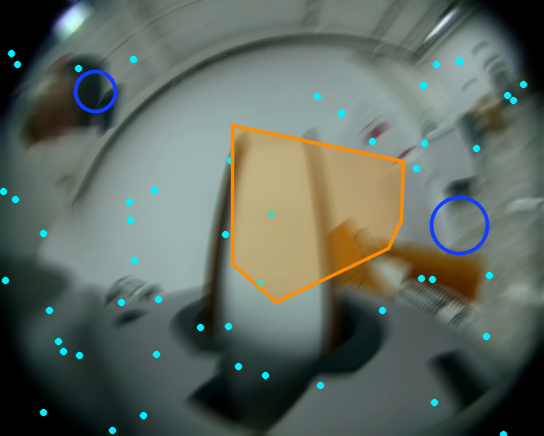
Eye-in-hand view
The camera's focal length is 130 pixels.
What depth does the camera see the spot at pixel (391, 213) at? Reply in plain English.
The spot at pixel (391, 213) has a depth from the camera of 29.9 inches.
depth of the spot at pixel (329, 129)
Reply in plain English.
The picture puts the spot at pixel (329, 129) at a depth of 29.8 inches.
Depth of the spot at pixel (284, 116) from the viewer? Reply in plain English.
The distance from the camera to the spot at pixel (284, 116) is 29.5 inches.
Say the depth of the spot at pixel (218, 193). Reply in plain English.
The depth of the spot at pixel (218, 193) is 27.9 inches.
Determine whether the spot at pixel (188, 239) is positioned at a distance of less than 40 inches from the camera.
yes
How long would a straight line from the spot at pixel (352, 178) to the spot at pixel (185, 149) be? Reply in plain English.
From the spot at pixel (352, 178) to the spot at pixel (185, 149) it is 45.0 inches.
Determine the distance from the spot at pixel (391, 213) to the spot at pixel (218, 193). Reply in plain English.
As the crow flies, the spot at pixel (391, 213) to the spot at pixel (218, 193) is 47.1 inches.
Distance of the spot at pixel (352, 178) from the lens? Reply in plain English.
The distance from the camera to the spot at pixel (352, 178) is 29.6 inches.
